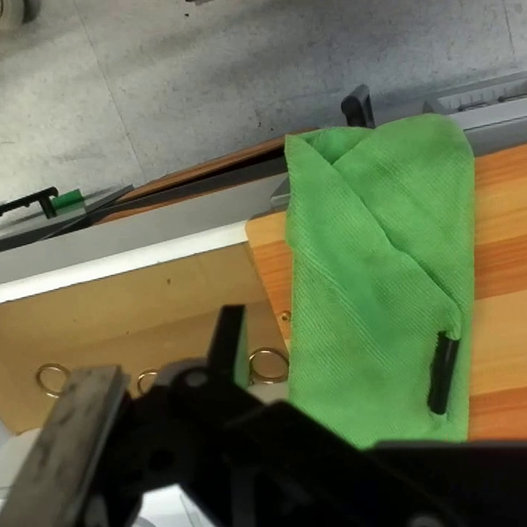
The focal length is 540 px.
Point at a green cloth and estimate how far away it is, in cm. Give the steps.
Position in the image: (380, 209)
Endpoints: (293, 282), (473, 279)
Span in the image = sqrt((473 - 293)**2 + (282 - 279)**2) = 180 px
Physical span ~ 9.5 cm
Distance = focal length * physical span / span in the image = 540 * 9.5 / 180 = 28.5 cm
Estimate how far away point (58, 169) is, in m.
0.98
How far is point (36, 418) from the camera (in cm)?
51.6
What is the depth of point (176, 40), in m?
0.85
